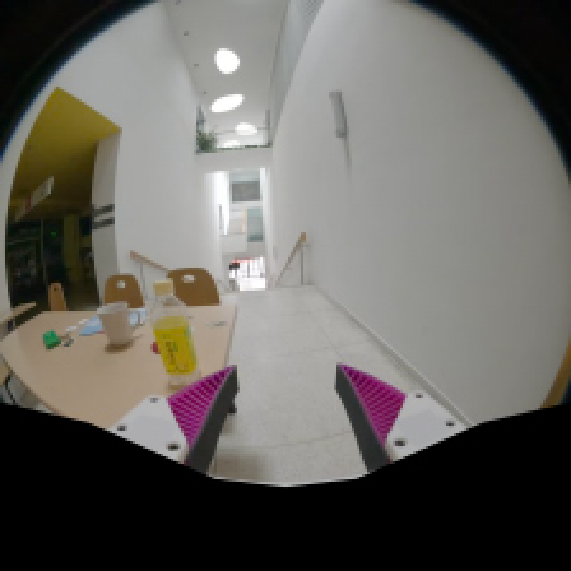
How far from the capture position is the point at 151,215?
12.383 ft

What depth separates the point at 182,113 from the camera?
158.35 inches

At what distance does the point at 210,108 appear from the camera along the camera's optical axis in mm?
4834

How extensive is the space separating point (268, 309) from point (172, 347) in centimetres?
276.4

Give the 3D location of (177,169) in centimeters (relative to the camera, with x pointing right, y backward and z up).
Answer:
(-266.5, -446.5, 282.5)

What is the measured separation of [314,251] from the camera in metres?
3.42

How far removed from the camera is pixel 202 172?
530.7 cm

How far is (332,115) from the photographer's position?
1.94 meters

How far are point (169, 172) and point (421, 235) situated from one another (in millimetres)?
5201

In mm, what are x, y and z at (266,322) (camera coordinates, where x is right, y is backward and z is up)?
(-228, -2588, -442)

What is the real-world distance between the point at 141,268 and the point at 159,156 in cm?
248.6

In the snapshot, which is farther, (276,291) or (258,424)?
(276,291)

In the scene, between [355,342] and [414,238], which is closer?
[414,238]

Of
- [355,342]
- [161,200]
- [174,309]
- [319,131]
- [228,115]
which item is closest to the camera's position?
[174,309]

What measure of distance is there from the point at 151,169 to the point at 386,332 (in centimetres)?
486.6

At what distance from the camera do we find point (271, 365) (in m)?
1.67

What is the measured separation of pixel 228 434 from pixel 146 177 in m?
4.53

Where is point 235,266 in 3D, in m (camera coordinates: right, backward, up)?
(-1.259, -5.521, 0.461)

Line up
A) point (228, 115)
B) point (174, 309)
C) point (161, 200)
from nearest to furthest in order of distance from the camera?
point (174, 309) → point (161, 200) → point (228, 115)

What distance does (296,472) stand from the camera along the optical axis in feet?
2.34

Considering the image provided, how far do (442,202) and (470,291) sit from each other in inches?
19.39

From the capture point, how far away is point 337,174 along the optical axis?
219.3 cm

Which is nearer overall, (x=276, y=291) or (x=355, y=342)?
(x=355, y=342)
